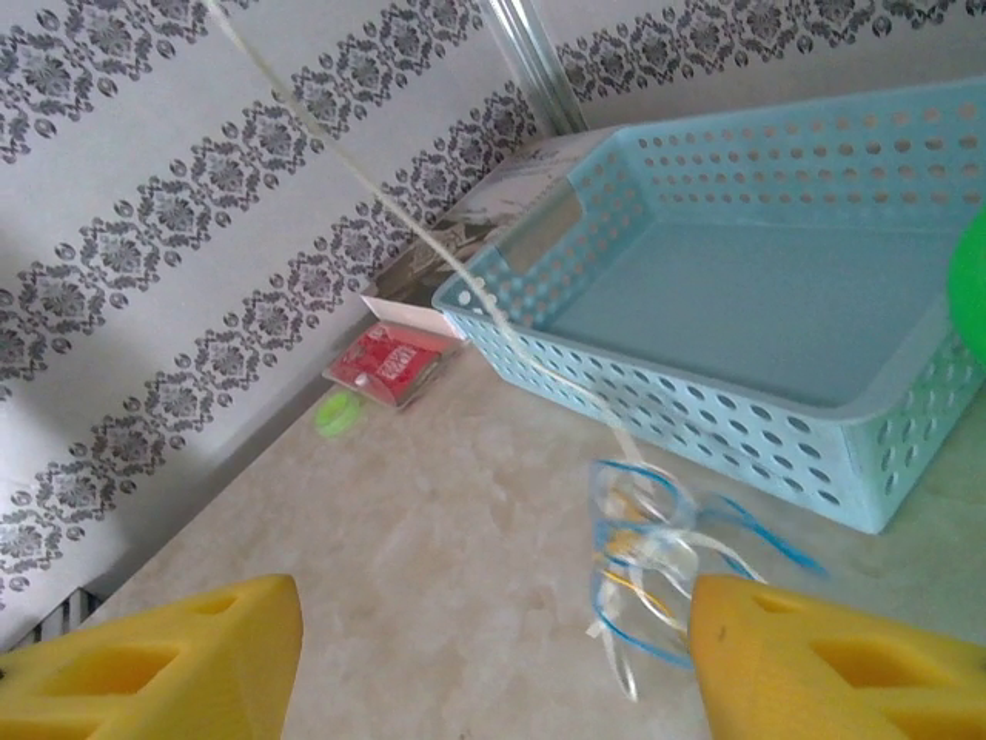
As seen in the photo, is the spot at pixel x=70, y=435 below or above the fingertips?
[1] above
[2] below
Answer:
1
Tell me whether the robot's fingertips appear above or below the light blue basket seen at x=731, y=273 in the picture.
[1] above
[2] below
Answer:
2
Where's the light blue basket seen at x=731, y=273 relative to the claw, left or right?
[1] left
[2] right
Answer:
2
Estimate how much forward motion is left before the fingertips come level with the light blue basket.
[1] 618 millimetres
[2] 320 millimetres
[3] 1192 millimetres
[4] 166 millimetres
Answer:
2
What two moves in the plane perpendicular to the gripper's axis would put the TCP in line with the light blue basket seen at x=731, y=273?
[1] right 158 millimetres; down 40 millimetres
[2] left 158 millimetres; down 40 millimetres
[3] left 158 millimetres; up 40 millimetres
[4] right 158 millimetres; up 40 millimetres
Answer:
1
